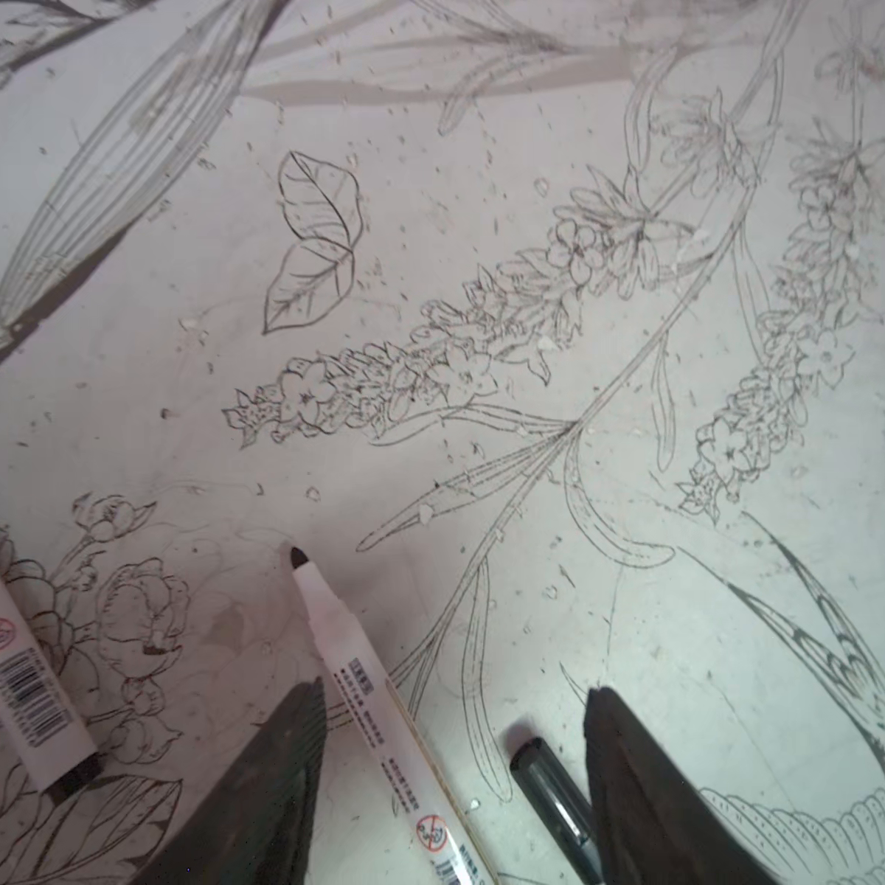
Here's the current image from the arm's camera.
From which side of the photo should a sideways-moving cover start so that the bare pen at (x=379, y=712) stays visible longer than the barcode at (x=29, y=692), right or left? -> left
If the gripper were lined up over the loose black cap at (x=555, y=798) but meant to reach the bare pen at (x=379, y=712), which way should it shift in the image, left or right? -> left
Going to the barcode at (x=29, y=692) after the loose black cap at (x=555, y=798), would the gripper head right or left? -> left
